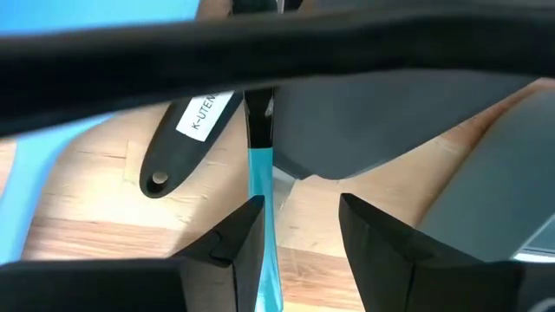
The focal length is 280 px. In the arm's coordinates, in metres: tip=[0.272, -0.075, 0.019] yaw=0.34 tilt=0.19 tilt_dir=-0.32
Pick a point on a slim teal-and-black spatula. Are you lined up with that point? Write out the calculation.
Slim teal-and-black spatula: pixel (260, 173)
Spot straight below the gripper: (291, 173)
Offset right in the picture ≈ -0.015 m
Offset up in the picture ≈ 0.011 m
Picture right, in the arm's axes = (cos(yaw), sin(yaw)) = (cos(0.34), sin(0.34)) = (0.943, 0.333)
Picture up, in the arm's axes = (-sin(yaw), cos(yaw)) = (-0.333, 0.943)
Move = offset right · picture right + offset up · picture up = -0.015 · (0.943, 0.333) + 0.011 · (-0.333, 0.943) = (-0.018, 0.005) m
Target = tip + move = (0.272, -0.075) + (-0.018, 0.005) = (0.254, -0.070) m
Distance to move = √((-0.018)² + 0.005²) = 0.019 m
Lined up (within 0.02 m)? 0.019 < 0.02, so yes
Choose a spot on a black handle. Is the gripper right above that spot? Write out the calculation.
Black handle: pixel (186, 143)
Spot straight below the gripper: (291, 173)
Offset right in the picture ≈ -0.044 m
Offset up in the picture ≈ 0.022 m
Picture right, in the arm's axes = (cos(yaw), sin(yaw)) = (cos(0.34), sin(0.34)) = (0.943, 0.333)
Picture up, in the arm's axes = (-sin(yaw), cos(yaw)) = (-0.333, 0.943)
Move = offset right · picture right + offset up · picture up = -0.044 · (0.943, 0.333) + 0.022 · (-0.333, 0.943) = (-0.049, 0.006) m
Target = tip + move = (0.272, -0.075) + (-0.049, 0.006) = (0.223, -0.069) m
Distance to move = √((-0.049)² + 0.006²) = 0.049 m
Lined up (within 0.02 m)? 0.049 ≥ 0.02, so no
